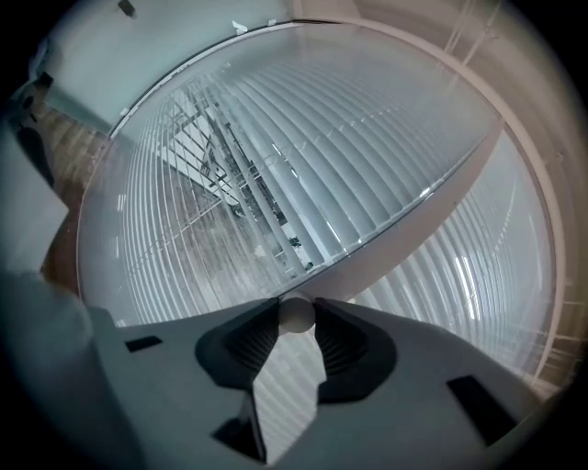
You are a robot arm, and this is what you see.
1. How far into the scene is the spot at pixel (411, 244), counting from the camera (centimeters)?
11.6 cm
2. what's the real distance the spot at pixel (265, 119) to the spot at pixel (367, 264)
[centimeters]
26.9 cm
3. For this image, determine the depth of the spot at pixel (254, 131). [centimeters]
19.8 cm
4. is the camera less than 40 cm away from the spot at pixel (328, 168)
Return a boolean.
true
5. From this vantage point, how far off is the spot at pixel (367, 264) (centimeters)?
11.9 cm
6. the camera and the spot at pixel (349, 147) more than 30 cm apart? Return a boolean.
false
